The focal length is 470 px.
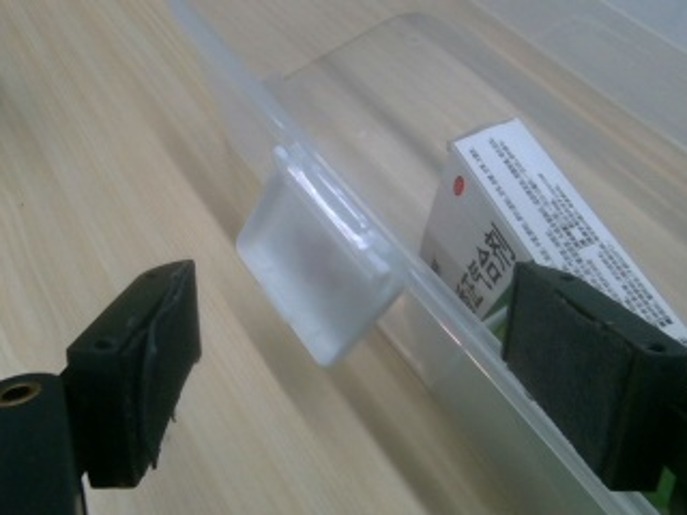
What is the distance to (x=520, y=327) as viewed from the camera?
0.318ft

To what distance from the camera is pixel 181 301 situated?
0.282 ft

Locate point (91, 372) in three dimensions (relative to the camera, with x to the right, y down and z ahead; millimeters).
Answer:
(-35, 16, 63)

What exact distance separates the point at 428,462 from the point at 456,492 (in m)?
0.016

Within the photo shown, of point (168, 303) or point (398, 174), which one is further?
point (398, 174)

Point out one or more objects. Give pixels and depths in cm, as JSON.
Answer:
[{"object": "bin wall", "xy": [456, 333], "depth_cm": 14.2}]

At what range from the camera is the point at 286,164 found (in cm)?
16.3

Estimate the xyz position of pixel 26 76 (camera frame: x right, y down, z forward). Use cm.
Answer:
(-22.8, -13.1, 31.8)

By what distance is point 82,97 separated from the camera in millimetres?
308

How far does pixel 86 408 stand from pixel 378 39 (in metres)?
0.318

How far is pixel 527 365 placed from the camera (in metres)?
0.095

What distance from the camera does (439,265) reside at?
22.8 centimetres

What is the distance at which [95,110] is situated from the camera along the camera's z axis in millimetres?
303

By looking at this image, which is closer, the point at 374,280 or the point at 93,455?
the point at 93,455

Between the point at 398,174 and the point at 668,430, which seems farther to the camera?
the point at 398,174

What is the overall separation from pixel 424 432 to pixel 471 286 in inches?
2.86

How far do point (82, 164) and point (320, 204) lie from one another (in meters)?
0.209

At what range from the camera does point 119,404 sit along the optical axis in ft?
0.210
